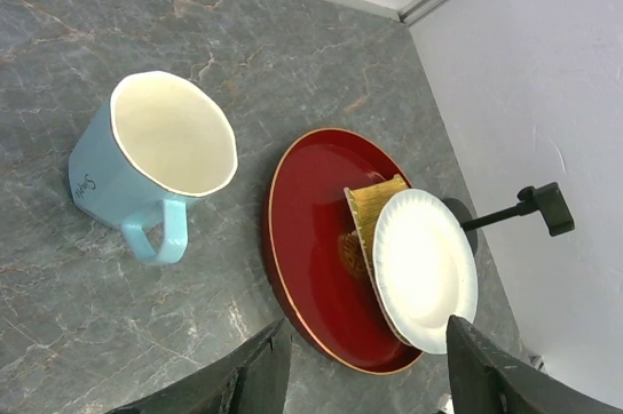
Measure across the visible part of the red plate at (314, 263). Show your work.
Real size ≈ 27.7 cm
Edges: (325, 129), (348, 364)
Apparent size = sqrt((348 - 325)^2 + (364 - 129)^2) = 236 px
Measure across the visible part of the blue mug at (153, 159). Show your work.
Real size ≈ 11.6 cm
Edges: (111, 226), (199, 90)
Apparent size = sqrt((199 - 111)^2 + (226 - 90)^2) = 162 px
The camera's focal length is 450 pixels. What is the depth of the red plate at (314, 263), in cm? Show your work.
Depth = focal length * real size / apparent size = 450 * 27.7 / 236 = 52.8 cm
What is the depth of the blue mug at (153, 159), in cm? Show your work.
Depth = focal length * real size / apparent size = 450 * 11.6 / 162 = 32.2 cm
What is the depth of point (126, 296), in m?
0.340
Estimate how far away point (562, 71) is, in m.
0.749
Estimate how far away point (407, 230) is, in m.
0.571
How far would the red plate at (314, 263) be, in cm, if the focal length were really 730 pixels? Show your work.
Depth = focal length * real size / apparent size = 730 * 27.7 / 236 = 85.7 cm
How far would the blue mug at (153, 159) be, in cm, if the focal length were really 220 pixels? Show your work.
Depth = focal length * real size / apparent size = 220 * 11.6 / 162 = 15.8 cm
